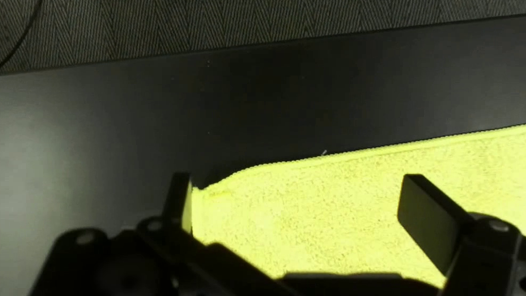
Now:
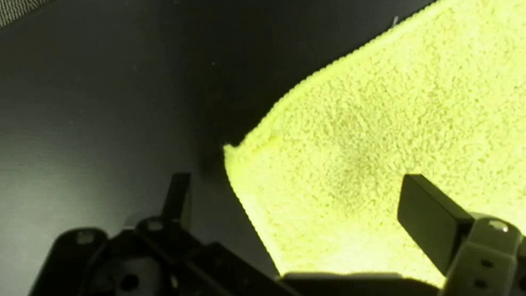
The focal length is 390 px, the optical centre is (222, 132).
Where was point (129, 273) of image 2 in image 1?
on the gripper
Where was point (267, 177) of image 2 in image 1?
[213, 213]
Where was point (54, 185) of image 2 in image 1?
[84, 167]
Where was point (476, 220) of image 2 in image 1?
on the gripper
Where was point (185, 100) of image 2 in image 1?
[182, 150]
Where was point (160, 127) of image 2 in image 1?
[161, 159]
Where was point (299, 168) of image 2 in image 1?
[234, 216]
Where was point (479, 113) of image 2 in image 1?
[352, 226]
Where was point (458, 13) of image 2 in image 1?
[360, 163]
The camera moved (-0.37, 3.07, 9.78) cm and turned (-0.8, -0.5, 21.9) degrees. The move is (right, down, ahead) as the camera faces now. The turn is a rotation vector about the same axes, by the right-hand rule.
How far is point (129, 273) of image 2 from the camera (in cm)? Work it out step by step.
Match in image 1: it moves with the camera, so can't triangulate
Depth by eye ≈ 11.2 cm
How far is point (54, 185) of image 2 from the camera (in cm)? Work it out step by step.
Match in image 1: (84, 167)
Lens distortion: small
With the camera's turn undone = (84, 167) rotated by (0.8, 0.5, -21.9) degrees = (110, 210)
Parallax in x = 110 - 54 = 56 px
Pixels from centre = 110 - 222 = -112 px
Depth = (focal length · move right - pixels from centre · move ahead) / parallax = (390 · (-0.37) - (-112) · 9.78) / 56 = (-144.3 - (-1095.36)) / 56 = 951.06 / 56 = 17.0 cm
